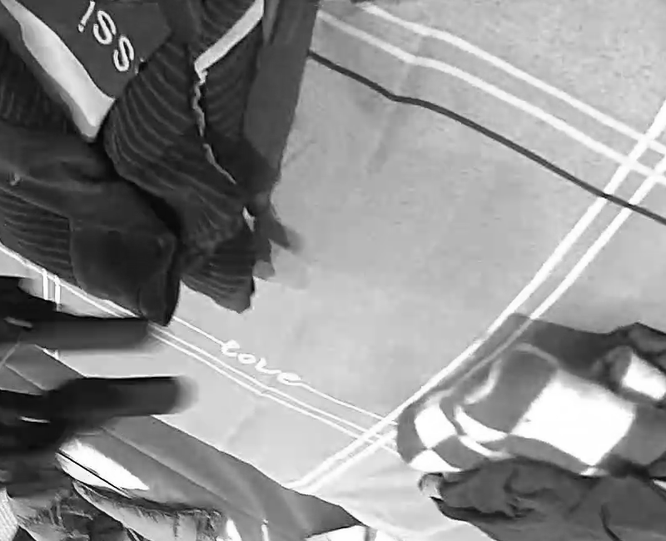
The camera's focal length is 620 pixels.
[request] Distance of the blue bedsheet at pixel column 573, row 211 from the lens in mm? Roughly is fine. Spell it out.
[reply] two hundred sixty-five millimetres
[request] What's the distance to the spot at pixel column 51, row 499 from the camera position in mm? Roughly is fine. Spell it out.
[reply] one thousand two hundred sixteen millimetres
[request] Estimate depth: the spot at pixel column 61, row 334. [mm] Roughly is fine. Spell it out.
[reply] two hundred forty-five millimetres
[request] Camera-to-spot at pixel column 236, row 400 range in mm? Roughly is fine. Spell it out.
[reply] five hundred forty-five millimetres
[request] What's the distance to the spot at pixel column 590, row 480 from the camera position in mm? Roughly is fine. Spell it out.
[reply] three hundred eight millimetres
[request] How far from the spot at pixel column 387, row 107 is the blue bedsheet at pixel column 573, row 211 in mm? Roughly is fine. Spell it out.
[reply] ninety-seven millimetres
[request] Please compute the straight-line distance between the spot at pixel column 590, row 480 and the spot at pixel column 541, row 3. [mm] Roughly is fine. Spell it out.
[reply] two hundred forty-six millimetres
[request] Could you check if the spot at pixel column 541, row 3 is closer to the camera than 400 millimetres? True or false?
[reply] true
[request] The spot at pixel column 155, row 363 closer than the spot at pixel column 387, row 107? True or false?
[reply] false
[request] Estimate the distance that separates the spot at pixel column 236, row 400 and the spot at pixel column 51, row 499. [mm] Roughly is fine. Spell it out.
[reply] nine hundred forty-seven millimetres
